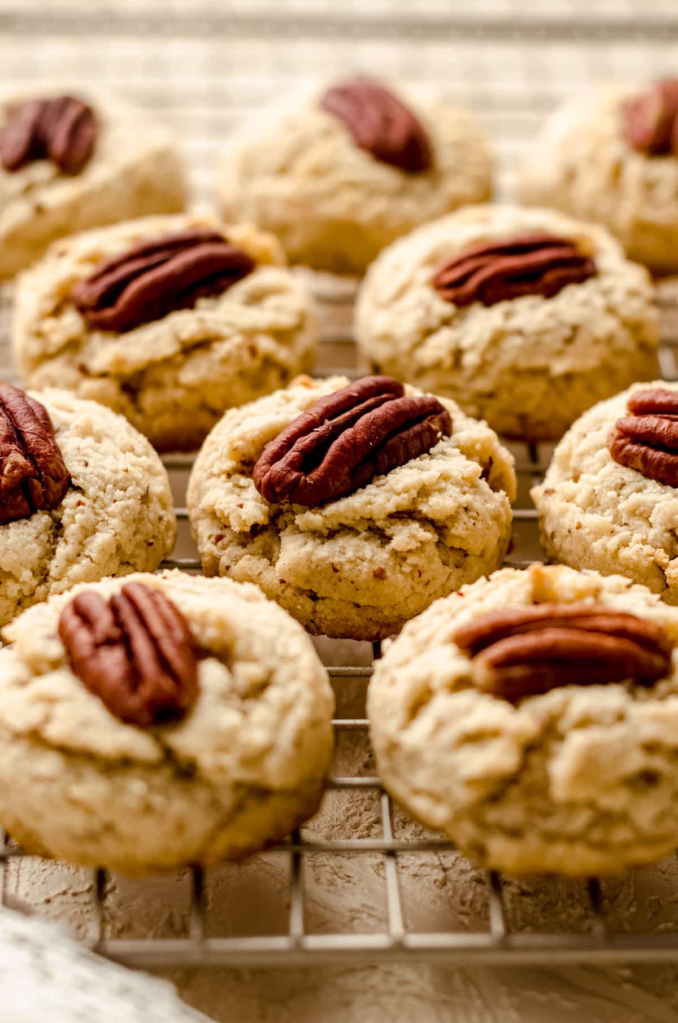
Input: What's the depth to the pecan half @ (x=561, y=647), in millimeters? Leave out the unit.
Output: 222
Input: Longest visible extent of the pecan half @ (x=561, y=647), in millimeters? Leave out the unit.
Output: 28
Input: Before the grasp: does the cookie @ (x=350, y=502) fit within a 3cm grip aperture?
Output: no
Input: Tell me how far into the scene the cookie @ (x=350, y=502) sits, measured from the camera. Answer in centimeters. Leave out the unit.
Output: 25.4
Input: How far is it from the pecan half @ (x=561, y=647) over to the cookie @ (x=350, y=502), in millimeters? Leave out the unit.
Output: 46
